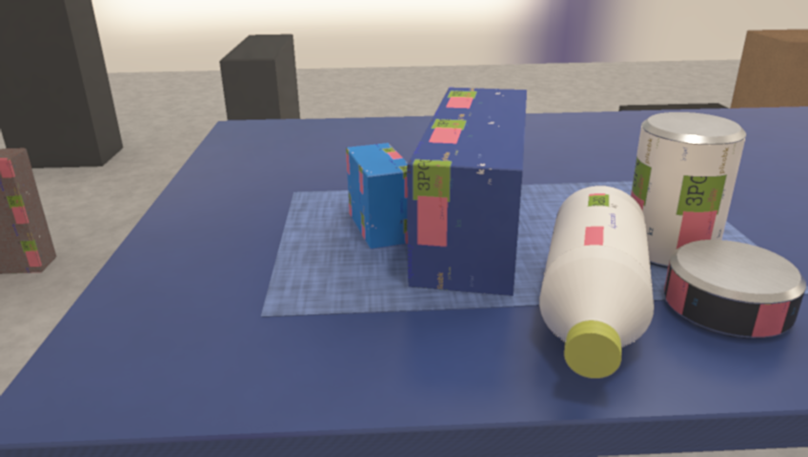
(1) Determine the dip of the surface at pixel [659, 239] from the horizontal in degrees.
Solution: 90
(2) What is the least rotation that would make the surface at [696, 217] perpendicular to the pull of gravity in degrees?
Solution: 90
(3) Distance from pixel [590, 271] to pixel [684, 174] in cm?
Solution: 15
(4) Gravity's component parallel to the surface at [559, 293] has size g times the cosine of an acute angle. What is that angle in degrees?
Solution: 26
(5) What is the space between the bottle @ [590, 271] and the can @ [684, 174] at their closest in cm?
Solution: 1
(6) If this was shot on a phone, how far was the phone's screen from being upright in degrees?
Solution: 26
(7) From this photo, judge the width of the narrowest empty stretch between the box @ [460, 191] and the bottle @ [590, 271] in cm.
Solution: 2
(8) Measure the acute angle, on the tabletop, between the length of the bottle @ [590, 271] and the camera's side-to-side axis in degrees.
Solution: 73
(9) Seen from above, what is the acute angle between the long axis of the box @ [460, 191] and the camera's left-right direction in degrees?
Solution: 79
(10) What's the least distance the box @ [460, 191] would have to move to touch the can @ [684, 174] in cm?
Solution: 9
